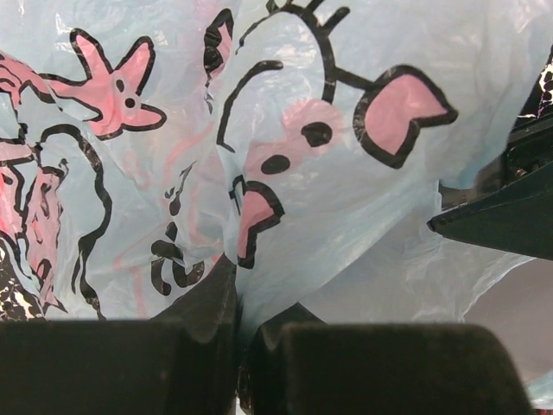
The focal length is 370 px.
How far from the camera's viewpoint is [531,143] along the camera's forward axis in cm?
41.8

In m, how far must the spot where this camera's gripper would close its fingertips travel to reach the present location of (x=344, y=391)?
0.120

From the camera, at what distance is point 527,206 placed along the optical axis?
142 millimetres

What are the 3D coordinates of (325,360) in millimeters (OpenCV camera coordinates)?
(4, 13, 32)

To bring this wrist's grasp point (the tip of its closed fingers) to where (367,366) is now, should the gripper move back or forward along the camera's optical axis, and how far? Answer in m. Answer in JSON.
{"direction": "back", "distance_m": 0.117}

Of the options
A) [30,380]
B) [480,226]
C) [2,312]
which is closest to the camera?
[30,380]

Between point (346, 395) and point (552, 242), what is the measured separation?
16.0cm

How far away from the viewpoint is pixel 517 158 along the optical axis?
422 mm

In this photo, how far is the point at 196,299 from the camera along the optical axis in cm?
9.0

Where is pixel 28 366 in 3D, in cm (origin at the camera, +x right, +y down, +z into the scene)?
(-2.1, 1.3, 3.0)

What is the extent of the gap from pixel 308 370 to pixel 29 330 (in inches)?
1.00

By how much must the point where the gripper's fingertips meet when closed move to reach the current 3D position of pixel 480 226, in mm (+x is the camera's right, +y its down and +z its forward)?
(103, -11, 21)

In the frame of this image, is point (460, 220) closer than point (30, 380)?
No

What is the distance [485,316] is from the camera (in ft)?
1.804

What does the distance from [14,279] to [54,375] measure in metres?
0.401

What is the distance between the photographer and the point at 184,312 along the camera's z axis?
8.2 cm

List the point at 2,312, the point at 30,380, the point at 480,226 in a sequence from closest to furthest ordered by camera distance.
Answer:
the point at 30,380
the point at 480,226
the point at 2,312

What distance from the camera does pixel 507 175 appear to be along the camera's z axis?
435 millimetres

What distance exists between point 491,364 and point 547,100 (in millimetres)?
467

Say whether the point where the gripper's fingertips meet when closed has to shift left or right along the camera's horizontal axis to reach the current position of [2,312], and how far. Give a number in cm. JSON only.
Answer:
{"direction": "left", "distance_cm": 26.8}

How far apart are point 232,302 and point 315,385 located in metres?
0.063

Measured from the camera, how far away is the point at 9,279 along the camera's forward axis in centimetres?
34.4

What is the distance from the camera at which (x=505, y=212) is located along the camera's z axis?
152 millimetres

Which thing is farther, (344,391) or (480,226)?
(480,226)

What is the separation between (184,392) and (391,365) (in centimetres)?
2.8

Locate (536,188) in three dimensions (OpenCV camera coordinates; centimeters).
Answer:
(9.1, -0.6, 13.7)

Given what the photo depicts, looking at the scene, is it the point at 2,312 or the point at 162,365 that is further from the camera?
the point at 2,312
